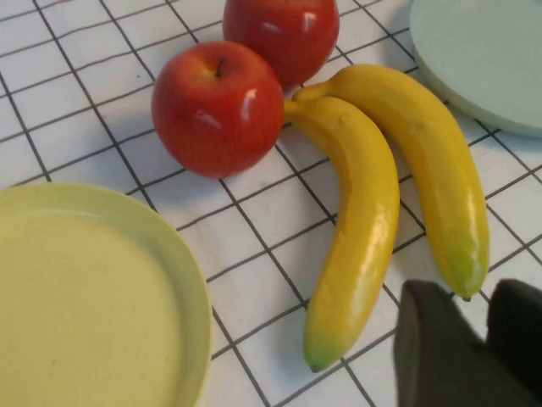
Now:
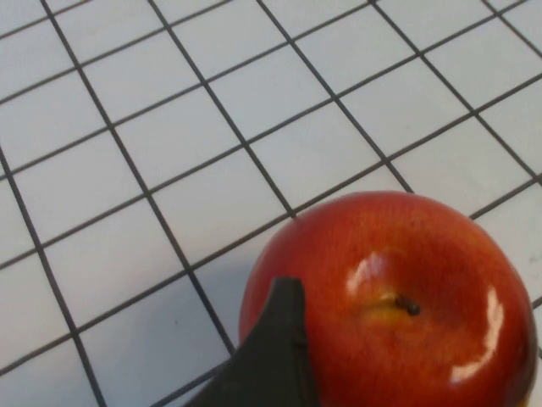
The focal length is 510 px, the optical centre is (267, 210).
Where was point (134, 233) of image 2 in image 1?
[167, 16]
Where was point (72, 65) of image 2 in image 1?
out of view
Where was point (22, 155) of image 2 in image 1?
out of view
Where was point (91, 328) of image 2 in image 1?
[147, 50]
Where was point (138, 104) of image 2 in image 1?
out of view
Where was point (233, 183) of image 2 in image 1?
out of view
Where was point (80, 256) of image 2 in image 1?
[140, 23]
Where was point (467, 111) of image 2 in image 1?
out of view
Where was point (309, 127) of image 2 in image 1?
out of view
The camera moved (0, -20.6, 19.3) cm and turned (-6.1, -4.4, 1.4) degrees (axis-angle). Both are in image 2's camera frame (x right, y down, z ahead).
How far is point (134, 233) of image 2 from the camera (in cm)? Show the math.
Same point in image 1: (167, 16)
Lens distortion: small
Corrected for the turn = (167, 16) rotated by (6.1, 4.4, -1.4) degrees = (198, -44)
Disparity in y = -44 - 233 = -277 px
Pixels from centre = -44 - 210 = -254 px
Depth = (focal length * move down - pixels from centre * move ahead) / disparity = (510 * (-20.6) - (-254) * 19.3) / (-277) = (-10506 - (-4902.2)) / (-277) = -5603.8 / (-277) = 20.2 cm
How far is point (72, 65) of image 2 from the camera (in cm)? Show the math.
Same point in image 1: out of view, so can't triangulate
Depth by eye ~ 24.0 cm
